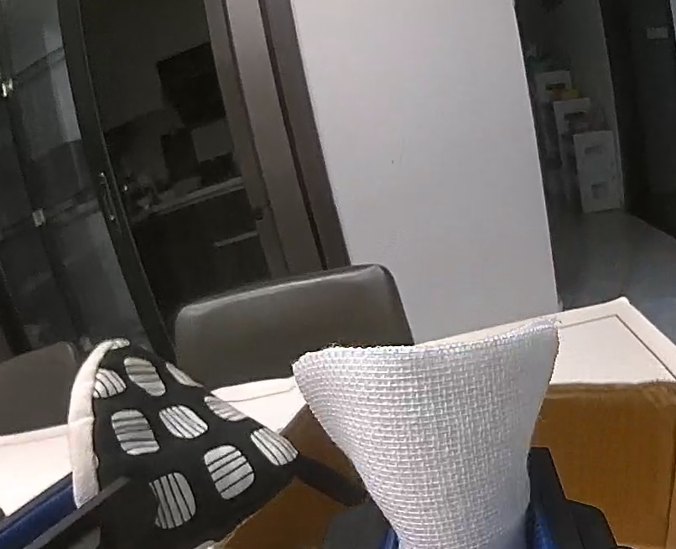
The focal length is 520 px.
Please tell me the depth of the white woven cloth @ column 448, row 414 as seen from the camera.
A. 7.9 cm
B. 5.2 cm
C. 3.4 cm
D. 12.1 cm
A
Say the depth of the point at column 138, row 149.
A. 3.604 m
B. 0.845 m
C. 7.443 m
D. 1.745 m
A
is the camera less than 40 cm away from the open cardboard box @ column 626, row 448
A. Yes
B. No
A
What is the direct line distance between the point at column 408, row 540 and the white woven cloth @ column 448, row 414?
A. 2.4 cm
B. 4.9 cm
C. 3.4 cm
A
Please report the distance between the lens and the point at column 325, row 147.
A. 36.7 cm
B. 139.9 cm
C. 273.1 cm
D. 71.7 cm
B
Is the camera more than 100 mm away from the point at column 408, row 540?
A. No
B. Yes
A
